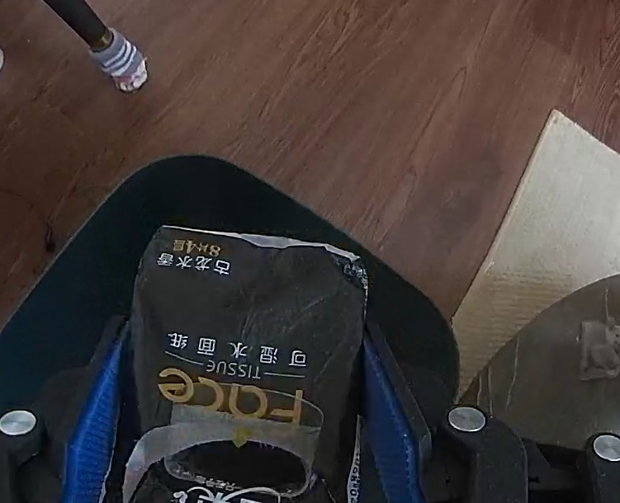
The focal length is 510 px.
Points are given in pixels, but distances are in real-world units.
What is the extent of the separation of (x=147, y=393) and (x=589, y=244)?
0.600 m

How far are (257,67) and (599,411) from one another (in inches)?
21.99

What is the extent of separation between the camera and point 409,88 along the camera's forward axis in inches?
24.31

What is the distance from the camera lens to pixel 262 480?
0.096 metres

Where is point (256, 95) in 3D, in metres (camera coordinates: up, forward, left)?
(0.195, 0.611, 0.065)

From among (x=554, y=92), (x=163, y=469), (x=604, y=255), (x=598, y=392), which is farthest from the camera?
(x=554, y=92)

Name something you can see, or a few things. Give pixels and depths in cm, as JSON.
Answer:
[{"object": "bin", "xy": [44, 321], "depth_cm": 27.5}, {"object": "empty tissue pack", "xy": [242, 401], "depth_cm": 10.0}]

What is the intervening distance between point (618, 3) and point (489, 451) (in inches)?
35.61

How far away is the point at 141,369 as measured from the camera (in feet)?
0.333

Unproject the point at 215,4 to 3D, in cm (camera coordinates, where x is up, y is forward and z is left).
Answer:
(35.1, 65.2, 12.8)

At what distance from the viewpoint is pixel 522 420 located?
385 mm

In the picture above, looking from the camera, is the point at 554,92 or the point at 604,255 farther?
the point at 554,92

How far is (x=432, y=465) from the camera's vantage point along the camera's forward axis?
7.7 centimetres

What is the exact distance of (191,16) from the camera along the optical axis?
64.6 cm

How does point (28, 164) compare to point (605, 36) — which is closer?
point (28, 164)

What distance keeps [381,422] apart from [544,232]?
0.545 m

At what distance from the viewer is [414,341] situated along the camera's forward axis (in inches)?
10.45

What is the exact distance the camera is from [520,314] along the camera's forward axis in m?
0.538
